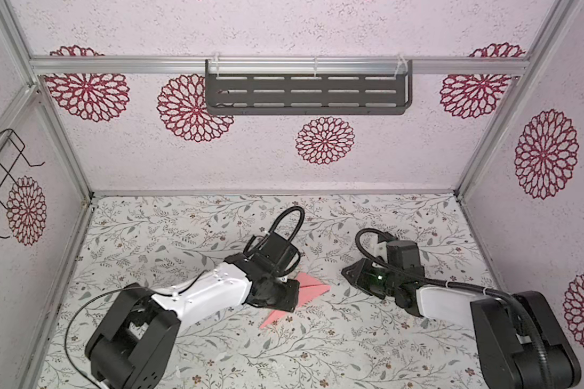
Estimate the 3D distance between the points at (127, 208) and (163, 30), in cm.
52.4
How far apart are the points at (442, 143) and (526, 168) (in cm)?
22.7
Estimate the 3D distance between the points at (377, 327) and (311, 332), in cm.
15.9
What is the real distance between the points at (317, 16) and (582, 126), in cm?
60.7
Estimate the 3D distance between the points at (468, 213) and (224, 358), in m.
0.897
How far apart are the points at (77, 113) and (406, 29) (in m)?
0.851
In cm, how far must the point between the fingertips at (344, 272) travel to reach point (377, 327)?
15.3
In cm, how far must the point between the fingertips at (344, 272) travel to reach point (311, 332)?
17.0
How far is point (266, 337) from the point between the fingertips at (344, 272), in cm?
25.0
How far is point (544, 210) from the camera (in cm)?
94.6
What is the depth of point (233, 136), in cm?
113.6
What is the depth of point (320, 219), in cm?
118.0
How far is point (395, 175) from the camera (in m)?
1.245
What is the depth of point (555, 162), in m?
0.905
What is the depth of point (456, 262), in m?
1.074
